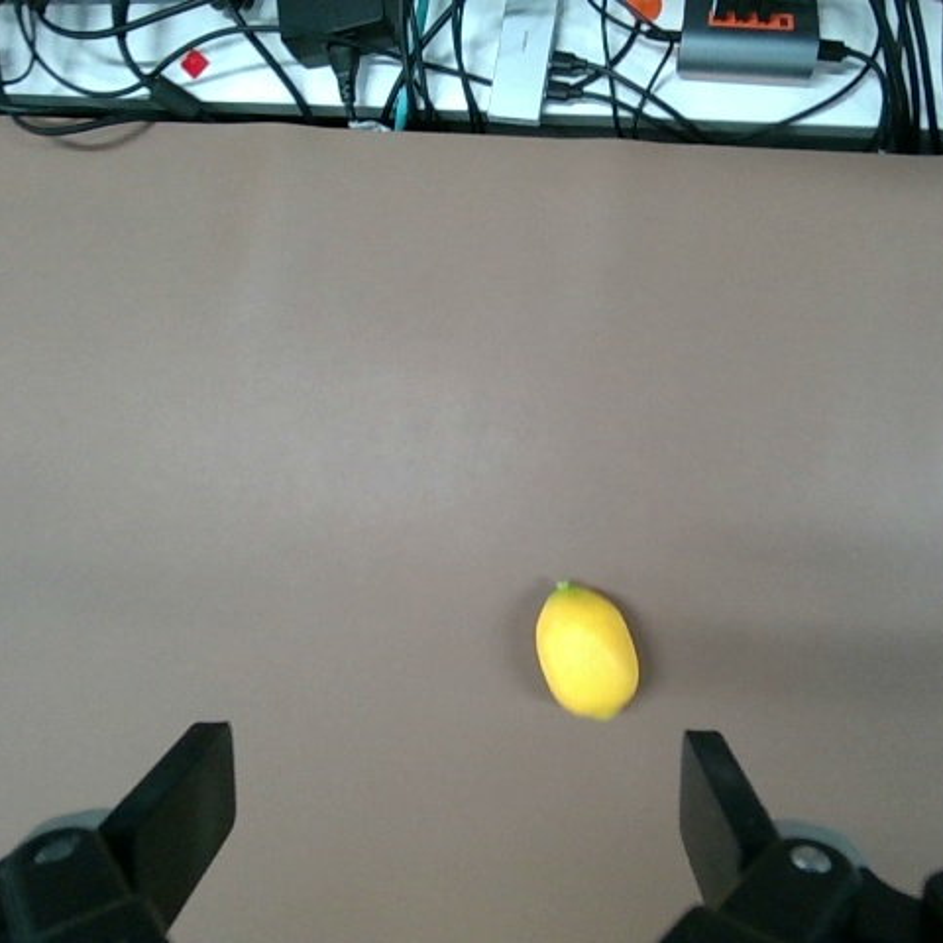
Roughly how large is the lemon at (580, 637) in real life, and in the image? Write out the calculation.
Actual span ≈ 9.6 cm
Edge pixels: (560, 581), (610, 718)
Span in the image = sqrt((610 - 560)^2 + (718 - 581)^2) = 146 px
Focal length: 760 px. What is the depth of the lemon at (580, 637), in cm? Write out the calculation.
Depth = focal length * actual span / span in the image = 760 * 9.6 / 146 = 50.0 cm
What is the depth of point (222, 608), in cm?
57.3
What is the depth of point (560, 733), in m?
0.544
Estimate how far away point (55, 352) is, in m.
0.592
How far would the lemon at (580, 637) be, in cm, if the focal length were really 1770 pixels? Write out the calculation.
Depth = focal length * actual span / span in the image = 1770 * 9.6 / 146 = 116.4 cm
